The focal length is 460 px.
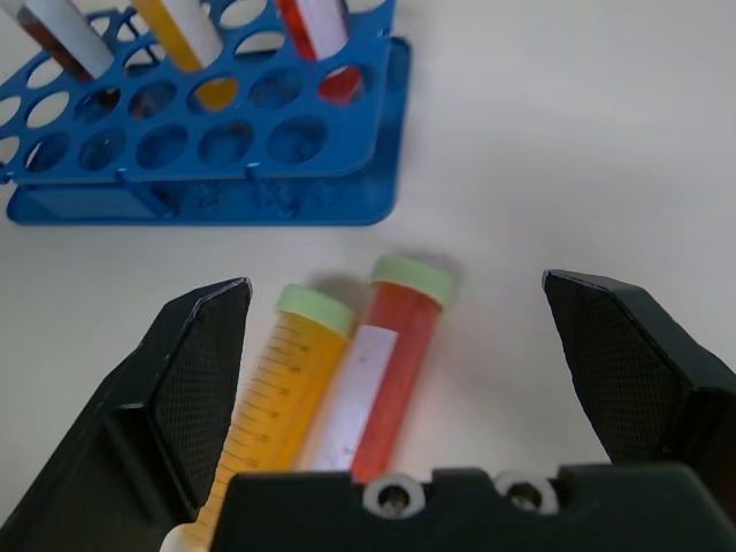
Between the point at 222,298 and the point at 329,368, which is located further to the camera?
the point at 329,368

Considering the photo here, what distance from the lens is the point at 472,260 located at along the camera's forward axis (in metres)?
0.206

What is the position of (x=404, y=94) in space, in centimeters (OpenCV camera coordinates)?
(2.1, -9.7, 24.7)

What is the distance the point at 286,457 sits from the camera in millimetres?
175

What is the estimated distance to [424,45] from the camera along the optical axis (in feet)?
0.862

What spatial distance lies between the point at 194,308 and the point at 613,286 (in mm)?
73

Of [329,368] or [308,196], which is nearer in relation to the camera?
[329,368]

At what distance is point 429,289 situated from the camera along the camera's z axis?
0.182m

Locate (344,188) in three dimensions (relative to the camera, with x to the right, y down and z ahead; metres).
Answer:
(-0.010, -0.044, 0.231)

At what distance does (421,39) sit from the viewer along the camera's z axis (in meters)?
0.265

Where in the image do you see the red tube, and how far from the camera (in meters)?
(385, 357), 0.173 meters

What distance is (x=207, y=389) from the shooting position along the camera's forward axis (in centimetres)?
7.6

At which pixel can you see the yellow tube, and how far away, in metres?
(276, 397), 0.182 metres

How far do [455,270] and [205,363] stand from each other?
14.7cm

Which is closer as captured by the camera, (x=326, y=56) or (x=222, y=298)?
(x=222, y=298)

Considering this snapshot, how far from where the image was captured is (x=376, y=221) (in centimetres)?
22.4

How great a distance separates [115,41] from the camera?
259mm

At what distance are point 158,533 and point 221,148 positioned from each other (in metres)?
0.184

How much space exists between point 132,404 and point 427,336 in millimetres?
134
